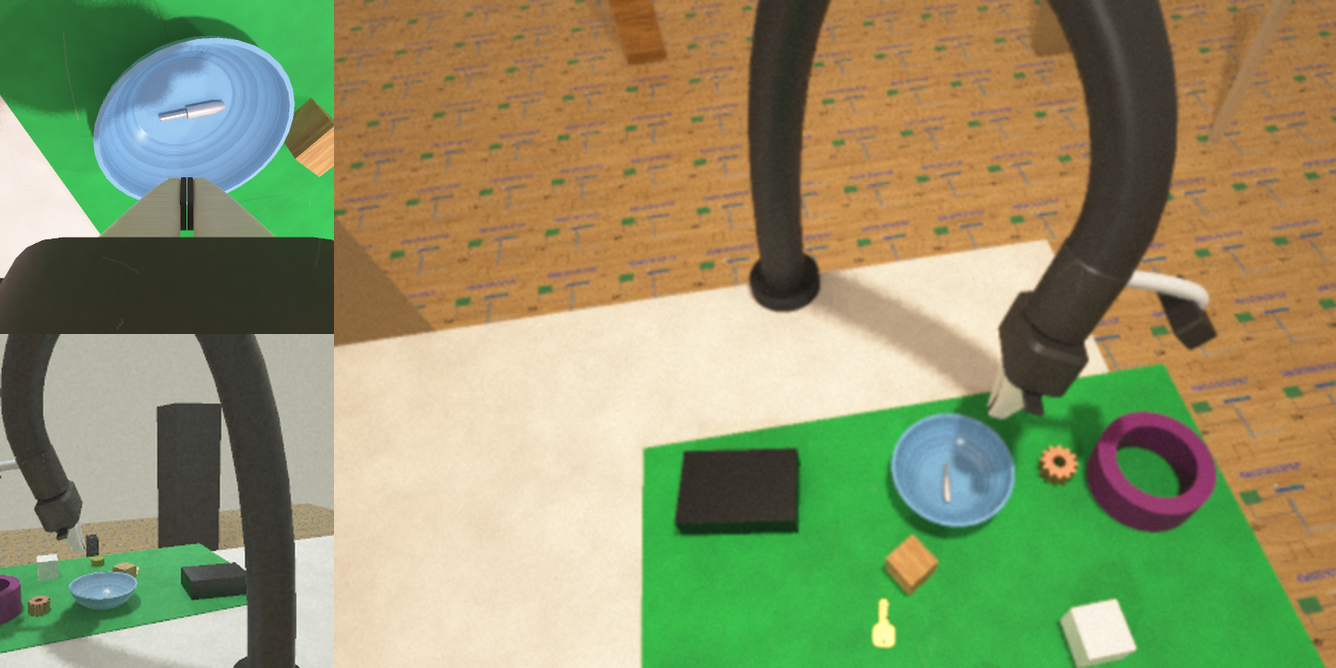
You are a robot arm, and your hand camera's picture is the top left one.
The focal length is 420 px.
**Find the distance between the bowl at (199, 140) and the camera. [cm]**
29.0 cm

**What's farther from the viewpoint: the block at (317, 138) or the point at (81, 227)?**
the point at (81, 227)

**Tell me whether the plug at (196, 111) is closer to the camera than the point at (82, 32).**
nope

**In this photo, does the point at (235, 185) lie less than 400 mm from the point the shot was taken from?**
yep

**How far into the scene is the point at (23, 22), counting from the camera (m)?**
0.216 m

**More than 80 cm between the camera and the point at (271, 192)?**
nope

